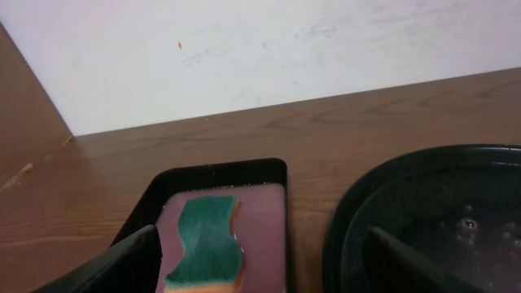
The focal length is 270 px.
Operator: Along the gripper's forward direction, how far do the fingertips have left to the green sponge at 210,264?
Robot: 0.102 meters.
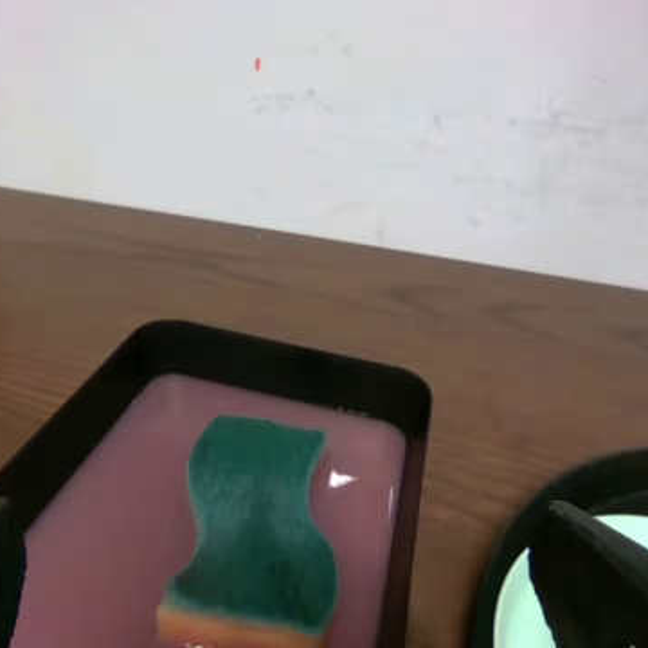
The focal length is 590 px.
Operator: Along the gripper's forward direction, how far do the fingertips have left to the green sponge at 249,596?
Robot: 0.091 meters.
